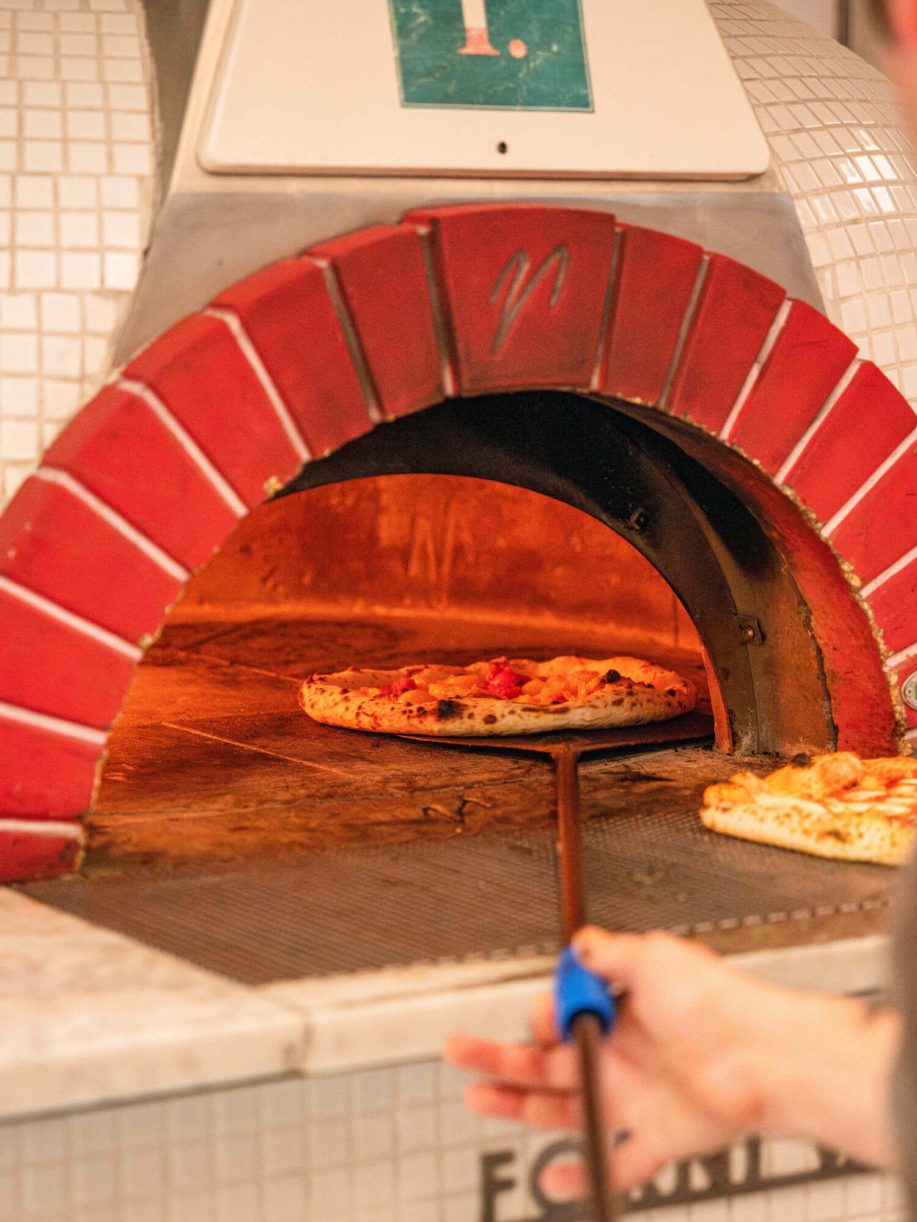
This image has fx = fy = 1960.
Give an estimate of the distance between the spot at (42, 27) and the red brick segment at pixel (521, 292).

12.7 inches

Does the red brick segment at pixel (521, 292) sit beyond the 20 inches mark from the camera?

yes

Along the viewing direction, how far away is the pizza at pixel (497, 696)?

62.2 inches

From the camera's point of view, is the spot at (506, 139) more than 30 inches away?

yes

